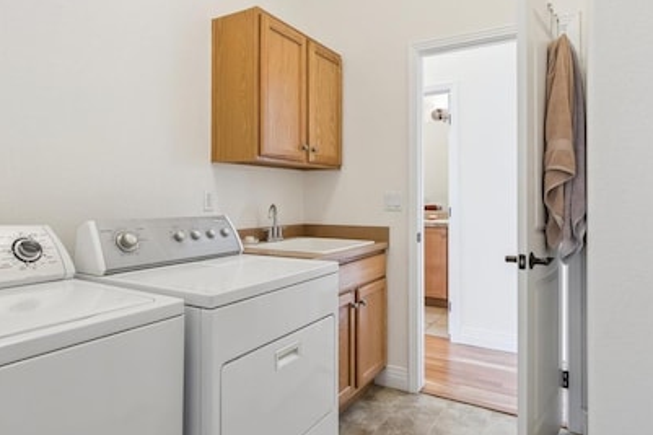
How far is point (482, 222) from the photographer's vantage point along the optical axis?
3778mm

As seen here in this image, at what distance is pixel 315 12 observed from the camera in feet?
10.2

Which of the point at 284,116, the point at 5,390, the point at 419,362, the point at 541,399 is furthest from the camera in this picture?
the point at 419,362

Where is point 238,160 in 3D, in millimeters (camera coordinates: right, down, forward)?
(-450, -288, 2270)

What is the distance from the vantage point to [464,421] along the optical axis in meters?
2.43

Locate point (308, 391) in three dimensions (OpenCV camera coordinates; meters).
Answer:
(-0.07, 0.60, 1.58)

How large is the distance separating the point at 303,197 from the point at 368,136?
0.62m

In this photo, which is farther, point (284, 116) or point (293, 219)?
point (293, 219)

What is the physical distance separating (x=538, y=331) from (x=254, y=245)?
140 centimetres

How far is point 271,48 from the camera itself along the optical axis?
2264 mm

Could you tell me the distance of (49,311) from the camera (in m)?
0.97

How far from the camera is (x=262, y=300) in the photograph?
1344 mm

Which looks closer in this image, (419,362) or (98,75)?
(98,75)

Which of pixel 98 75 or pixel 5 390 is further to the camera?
pixel 98 75

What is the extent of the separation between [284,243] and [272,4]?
148cm

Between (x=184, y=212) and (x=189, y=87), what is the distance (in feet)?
2.00

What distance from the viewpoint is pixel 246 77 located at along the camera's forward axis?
2213 millimetres

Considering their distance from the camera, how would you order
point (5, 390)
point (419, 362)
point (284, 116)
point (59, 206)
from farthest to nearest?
1. point (419, 362)
2. point (284, 116)
3. point (59, 206)
4. point (5, 390)

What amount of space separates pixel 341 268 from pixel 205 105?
1070 mm

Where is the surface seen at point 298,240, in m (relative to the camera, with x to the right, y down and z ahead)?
(-0.18, 0.14, 2.88)

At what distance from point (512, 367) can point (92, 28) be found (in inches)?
125

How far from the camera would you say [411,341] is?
9.08 ft

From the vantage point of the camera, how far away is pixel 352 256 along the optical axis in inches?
93.7
